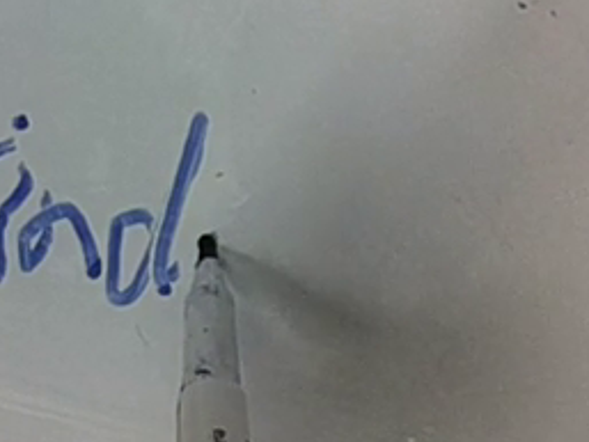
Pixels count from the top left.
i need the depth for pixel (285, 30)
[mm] ~118 millimetres
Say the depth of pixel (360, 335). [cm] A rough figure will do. ~14 centimetres
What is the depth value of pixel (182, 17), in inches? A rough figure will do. ~5 inches
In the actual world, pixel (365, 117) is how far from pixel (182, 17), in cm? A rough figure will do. ~3 centimetres
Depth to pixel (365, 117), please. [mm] ~124 millimetres
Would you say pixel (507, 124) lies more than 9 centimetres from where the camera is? yes
